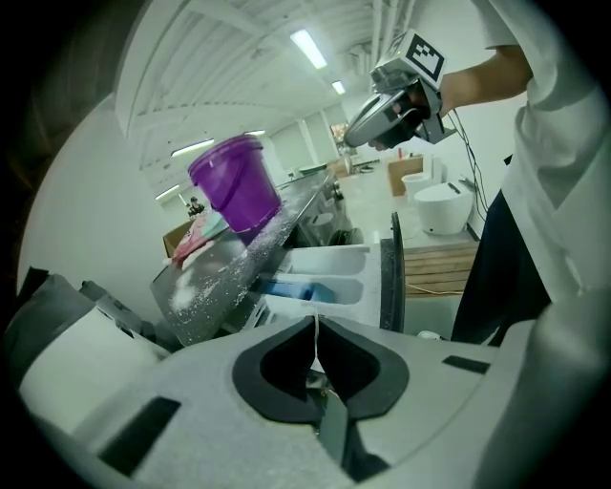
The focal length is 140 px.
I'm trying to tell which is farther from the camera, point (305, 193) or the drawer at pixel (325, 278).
Point (305, 193)
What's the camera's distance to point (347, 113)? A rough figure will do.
~364 centimeters
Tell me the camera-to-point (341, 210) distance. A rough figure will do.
~45 centimeters
